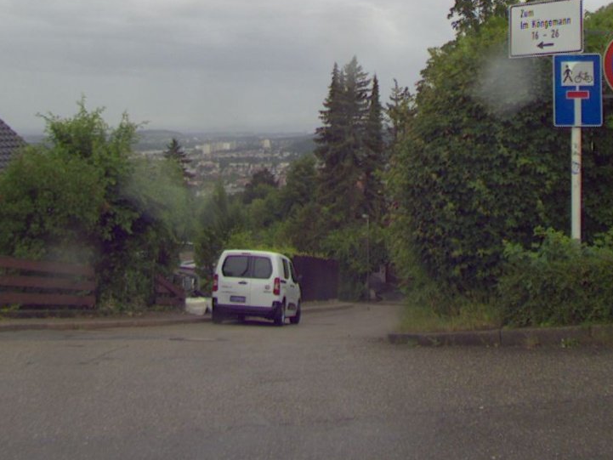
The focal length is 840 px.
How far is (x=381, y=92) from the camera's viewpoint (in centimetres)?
7063

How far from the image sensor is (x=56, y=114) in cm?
1965

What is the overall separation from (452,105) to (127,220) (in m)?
11.6

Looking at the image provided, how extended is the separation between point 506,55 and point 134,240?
13.5 meters

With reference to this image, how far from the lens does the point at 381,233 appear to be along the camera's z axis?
30.8 ft

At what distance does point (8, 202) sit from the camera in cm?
1606

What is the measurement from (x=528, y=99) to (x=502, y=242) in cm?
134

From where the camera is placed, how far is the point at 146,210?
778 inches

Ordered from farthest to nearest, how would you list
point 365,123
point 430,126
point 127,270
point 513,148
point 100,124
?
1. point 365,123
2. point 127,270
3. point 100,124
4. point 430,126
5. point 513,148

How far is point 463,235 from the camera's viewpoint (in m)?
8.50

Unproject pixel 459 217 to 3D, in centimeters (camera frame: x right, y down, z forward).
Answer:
(148, -14, 837)

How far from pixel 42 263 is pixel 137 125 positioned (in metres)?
4.70

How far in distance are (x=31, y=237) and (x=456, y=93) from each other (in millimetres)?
10176

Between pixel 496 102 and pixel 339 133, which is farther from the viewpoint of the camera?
pixel 339 133

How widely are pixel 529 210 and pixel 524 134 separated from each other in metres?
0.68

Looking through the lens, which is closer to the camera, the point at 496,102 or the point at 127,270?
the point at 496,102

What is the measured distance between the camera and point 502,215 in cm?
819

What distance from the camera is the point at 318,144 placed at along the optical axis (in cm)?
6812

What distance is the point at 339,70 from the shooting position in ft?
226

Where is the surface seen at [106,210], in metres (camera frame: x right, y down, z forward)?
(-4.43, -0.42, 18.56)

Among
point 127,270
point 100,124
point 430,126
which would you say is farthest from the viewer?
point 127,270

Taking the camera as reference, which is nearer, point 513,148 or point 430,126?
point 513,148

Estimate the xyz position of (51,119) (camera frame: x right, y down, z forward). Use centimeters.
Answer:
(-597, -247, 1930)
